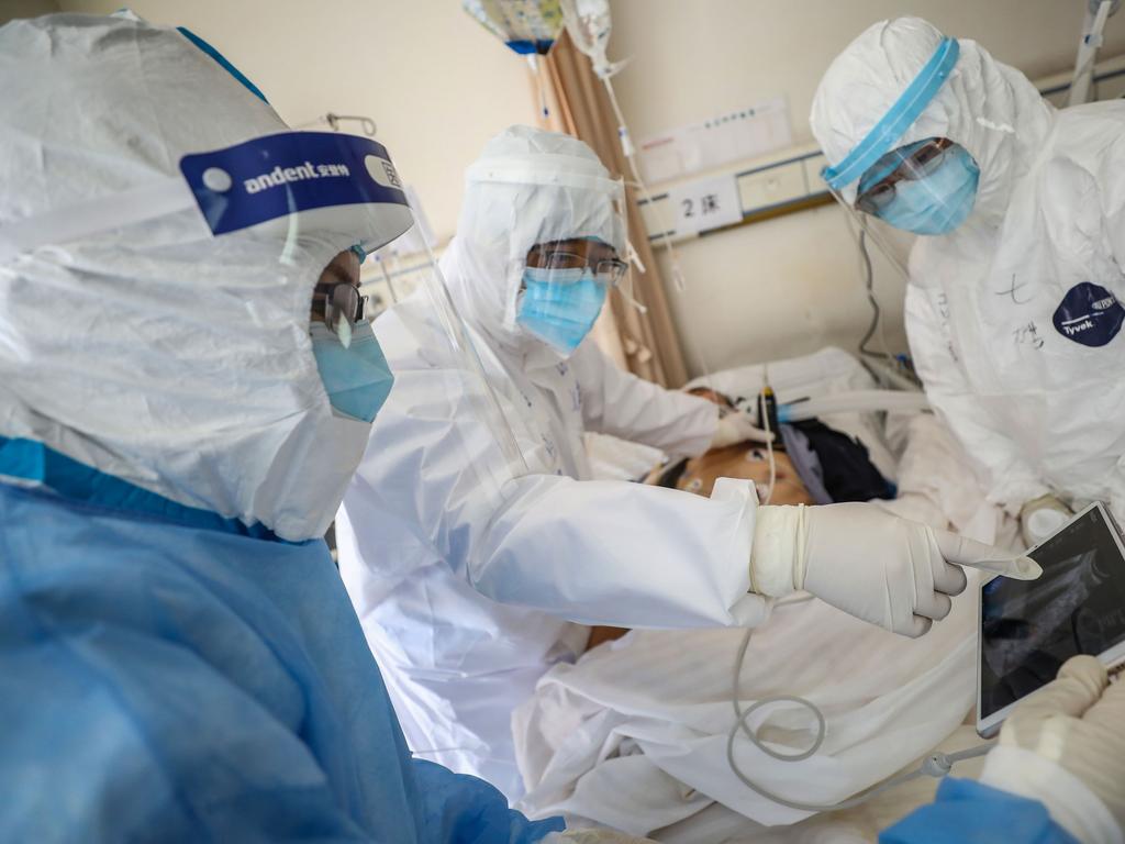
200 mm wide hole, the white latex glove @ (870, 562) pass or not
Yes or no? Yes
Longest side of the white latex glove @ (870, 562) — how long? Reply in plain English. The estimated length of the white latex glove @ (870, 562) is 222 mm.
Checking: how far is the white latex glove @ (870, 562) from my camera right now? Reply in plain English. The camera is separated from the white latex glove @ (870, 562) by 575 mm.
